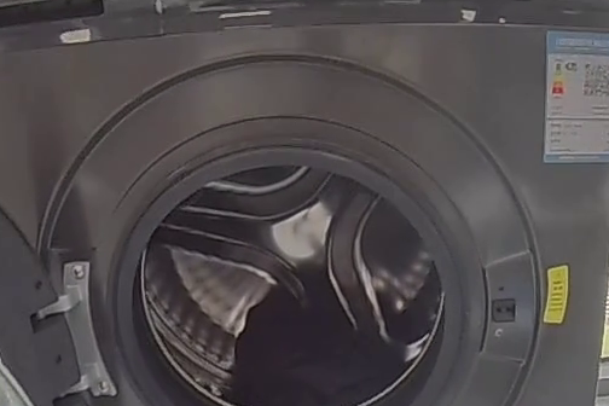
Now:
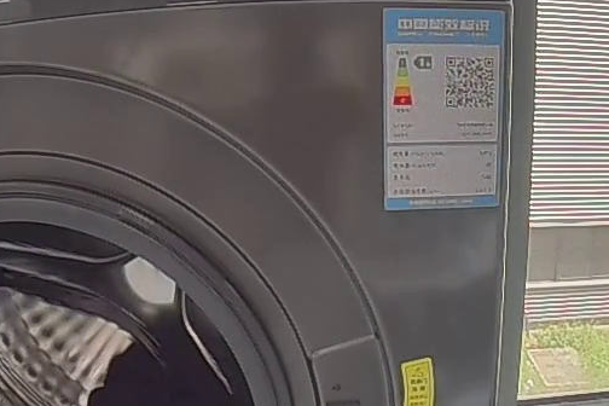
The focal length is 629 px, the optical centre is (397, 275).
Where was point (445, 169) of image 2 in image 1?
[582, 136]
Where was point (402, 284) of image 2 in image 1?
[551, 214]
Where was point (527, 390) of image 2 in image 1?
hidden
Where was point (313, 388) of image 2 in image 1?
[484, 289]
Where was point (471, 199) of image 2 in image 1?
[598, 157]
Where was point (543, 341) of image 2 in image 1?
hidden
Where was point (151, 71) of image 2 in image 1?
[396, 65]
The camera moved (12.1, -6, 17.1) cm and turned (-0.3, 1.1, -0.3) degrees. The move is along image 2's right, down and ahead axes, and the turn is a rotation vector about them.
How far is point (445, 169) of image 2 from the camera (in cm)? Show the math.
In image 1: (582, 136)
Lens distortion: too large to triangulate
Depth by eye ≈ 35.1 cm
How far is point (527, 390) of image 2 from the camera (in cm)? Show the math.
In image 1: hidden, so can't triangulate
Depth by eye ≈ 115.9 cm
